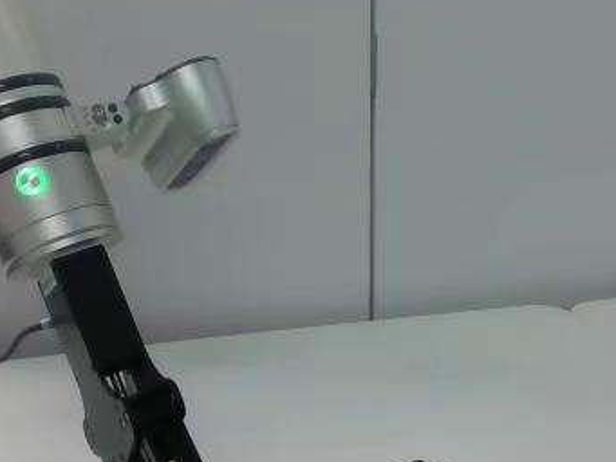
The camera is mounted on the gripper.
Input: the depth at pixel (221, 56)?
Output: about 32.0 inches
Input: Pixel (196, 372) to pixel (358, 372), how far?
Output: about 4.5 inches
Input: I need to know if pixel (29, 332) is closer than 60 inches to the camera.
Output: yes
